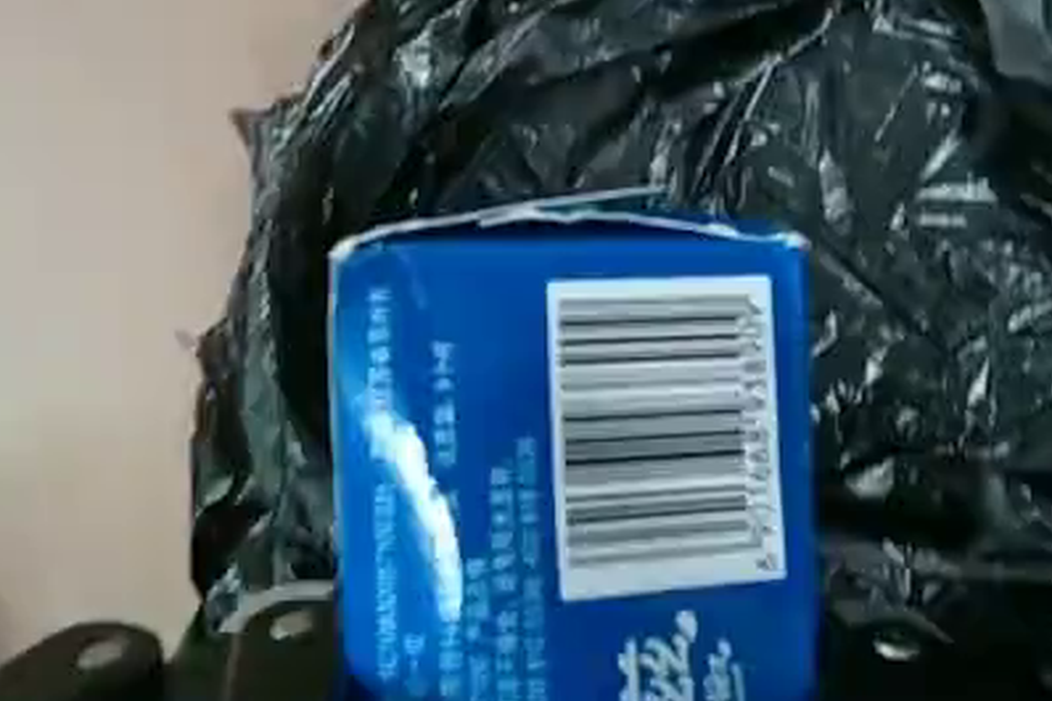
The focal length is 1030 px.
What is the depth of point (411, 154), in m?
0.303
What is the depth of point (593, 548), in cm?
9.4
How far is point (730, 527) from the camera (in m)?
0.097
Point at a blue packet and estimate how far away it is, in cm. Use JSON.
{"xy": [572, 419], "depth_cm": 9.5}
